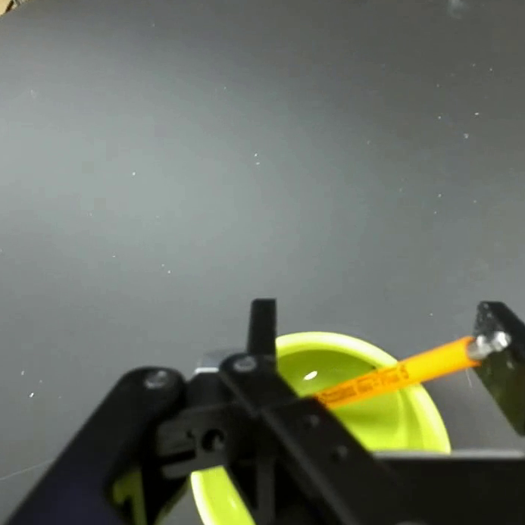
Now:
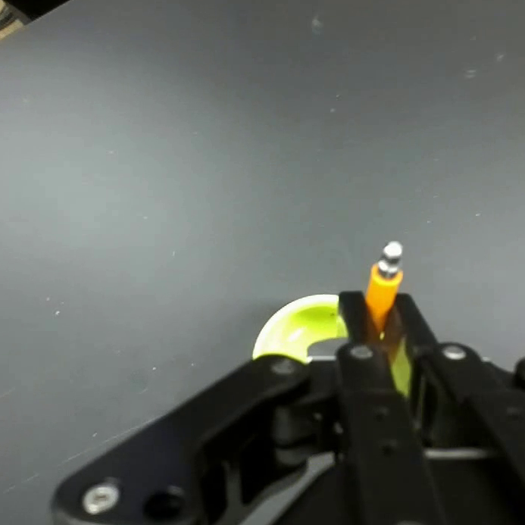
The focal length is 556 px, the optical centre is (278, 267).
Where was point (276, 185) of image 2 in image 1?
[366, 245]
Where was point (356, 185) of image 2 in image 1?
[492, 258]
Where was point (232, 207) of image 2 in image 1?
[297, 270]
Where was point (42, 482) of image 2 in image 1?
out of view
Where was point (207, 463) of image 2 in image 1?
on the gripper
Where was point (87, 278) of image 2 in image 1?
[81, 349]
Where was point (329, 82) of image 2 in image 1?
[465, 95]
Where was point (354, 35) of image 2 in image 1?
[512, 27]
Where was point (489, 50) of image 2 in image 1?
out of view
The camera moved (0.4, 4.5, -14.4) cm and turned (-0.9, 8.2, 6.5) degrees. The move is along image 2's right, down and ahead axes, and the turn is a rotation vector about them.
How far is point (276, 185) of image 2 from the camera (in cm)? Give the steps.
Match in image 1: (366, 245)
Lens distortion: small
Without the rotation = (366, 245) rotated by (0.9, -8.2, -6.5) degrees = (282, 231)
Shift in y = 231 − 185 = 46 px
Pixels from centre = 231 − 267 = -36 px
Depth = (focal length × move down − pixels from centre × move ahead) ÷ shift = (556 × 4.5 − (-36) × (-14.4)) ÷ 46 = (2502 − 518.4) ÷ 46 = 1983.6 ÷ 46 = 43.1 cm
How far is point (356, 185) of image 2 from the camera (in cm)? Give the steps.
Match in image 1: (492, 258)
Lens distortion: small
Without the rotation = (492, 258) rotated by (0.9, -8.2, -6.5) degrees = (402, 231)
Shift in x = 402 − 356 = 46 px
Pixels from centre = 402 − 278 = 124 px
Depth = (focal length × move right − pixels from centre × move ahead) ÷ shift = (556 × 0.4 − 124 × (-14.4)) ÷ 46 = (222.4 − (-1785.6)) ÷ 46 = 2008 ÷ 46 = 43.7 cm
